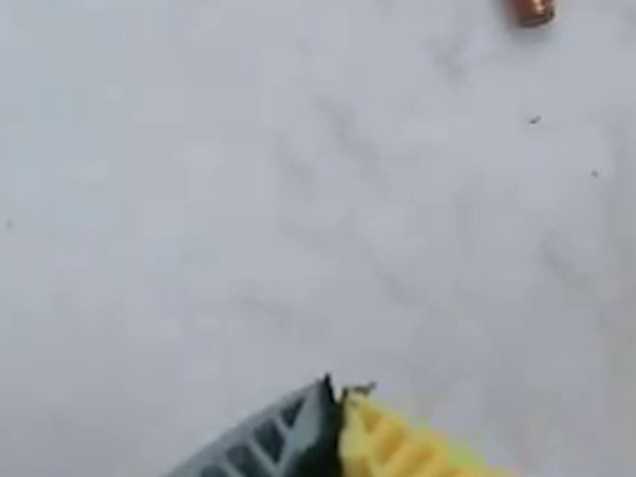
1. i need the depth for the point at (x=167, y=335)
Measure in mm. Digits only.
258
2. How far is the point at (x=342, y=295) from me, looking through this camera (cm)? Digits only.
24.3
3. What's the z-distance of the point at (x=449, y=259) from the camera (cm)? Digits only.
23.5
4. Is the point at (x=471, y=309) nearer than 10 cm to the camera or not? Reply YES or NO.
NO
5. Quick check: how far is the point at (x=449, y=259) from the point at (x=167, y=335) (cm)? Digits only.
7.1
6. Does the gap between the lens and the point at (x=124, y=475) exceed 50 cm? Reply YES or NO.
NO
